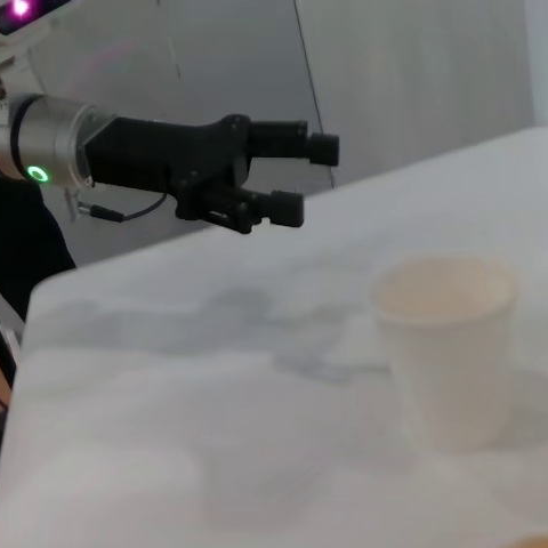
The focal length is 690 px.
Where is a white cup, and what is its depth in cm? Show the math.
Location: (442, 307)
Edges: (445, 257), (445, 450)
Span in the image = 450 − 257 = 193 px
True span ≈ 10.3 cm
Distance from the camera = focal length × true span ÷ span in the image = 690 × 10.3 ÷ 193 = 36.8 cm
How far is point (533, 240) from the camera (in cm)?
56.3
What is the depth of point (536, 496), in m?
0.327
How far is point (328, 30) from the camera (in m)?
1.738
